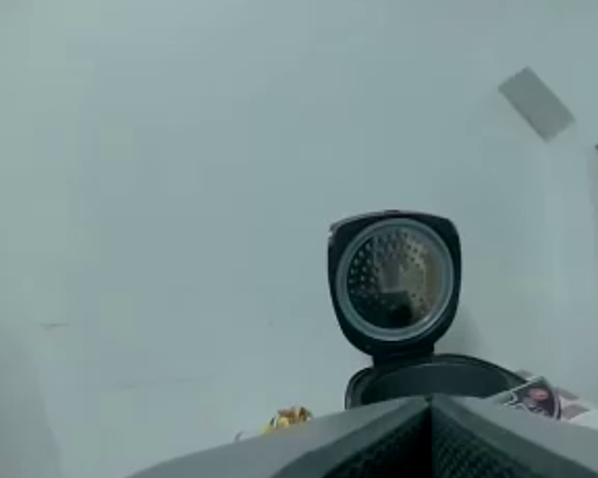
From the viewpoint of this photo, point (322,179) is 751 millimeters away.
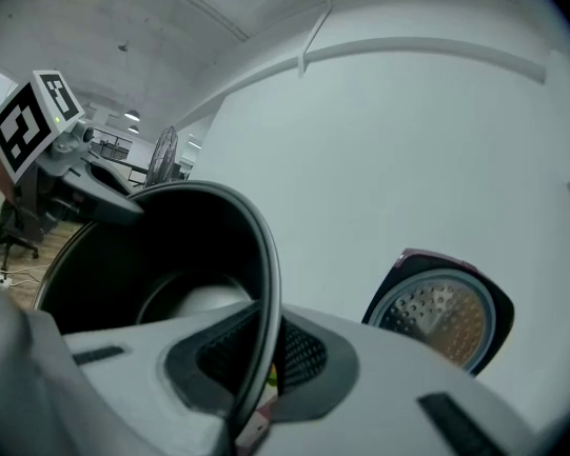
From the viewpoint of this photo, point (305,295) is 519 millimeters away.
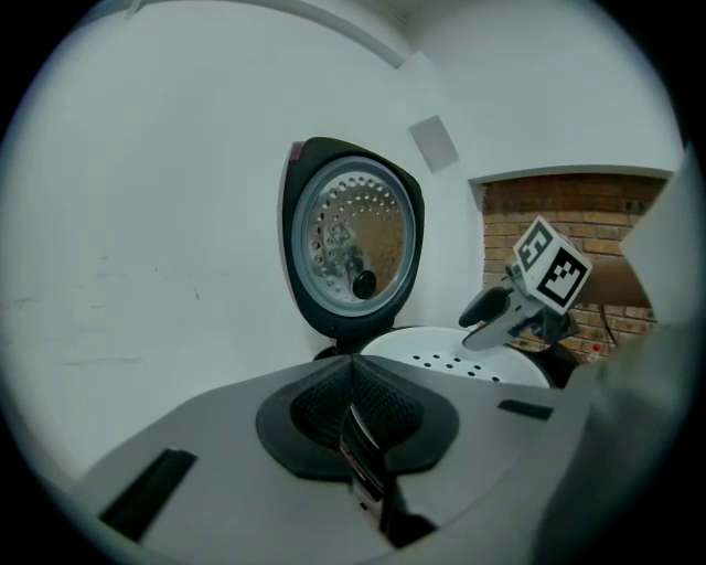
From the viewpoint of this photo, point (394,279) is 297 millimeters away.
